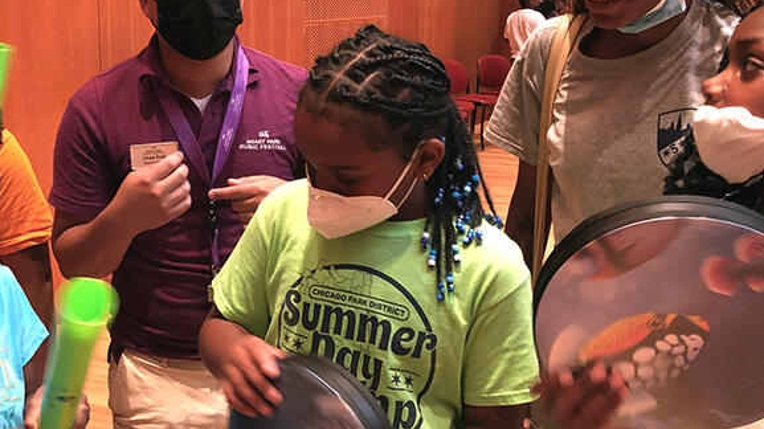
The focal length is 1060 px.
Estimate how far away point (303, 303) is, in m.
1.258
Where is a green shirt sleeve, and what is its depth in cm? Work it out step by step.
Location: (502, 342)
Edges: (493, 405), (513, 254)
Size in the image = √((513 − 493)² + (405 − 254)²) = 152 px
Real size ≈ 17.3 cm
Depth = focal length × real size ÷ size in the image = 1060 × 17.3 ÷ 152 = 120.6 cm
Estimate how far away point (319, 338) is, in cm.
123.6
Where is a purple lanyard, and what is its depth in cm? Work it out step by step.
Location: (223, 139)
Edges: (212, 272), (238, 44)
Size in the image = √((238 − 212)² + (272 − 44)²) = 229 px
Real size ≈ 36.6 cm
Depth = focal length × real size ÷ size in the image = 1060 × 36.6 ÷ 229 = 169.4 cm
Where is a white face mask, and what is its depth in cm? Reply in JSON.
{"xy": [740, 139], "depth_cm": 122.7}
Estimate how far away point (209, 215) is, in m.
1.673
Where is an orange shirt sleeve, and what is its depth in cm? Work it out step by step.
Location: (19, 201)
Edges: (11, 133), (23, 249)
Size in the image = √((23 − 11)² + (249 − 133)²) = 117 px
Real size ≈ 18.7 cm
Depth = focal length × real size ÷ size in the image = 1060 × 18.7 ÷ 117 = 169.4 cm
